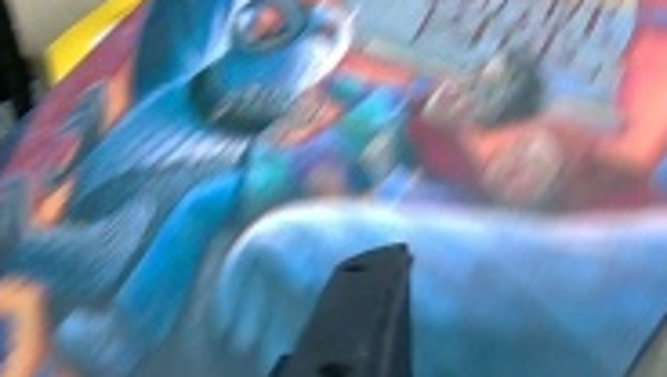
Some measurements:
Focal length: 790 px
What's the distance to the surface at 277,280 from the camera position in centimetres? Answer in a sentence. It's about 12.3 centimeters away.
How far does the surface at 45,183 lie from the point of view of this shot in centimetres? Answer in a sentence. The surface at 45,183 sits about 19.4 centimeters away.
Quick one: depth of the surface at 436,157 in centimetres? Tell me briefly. About 14.1 centimeters.
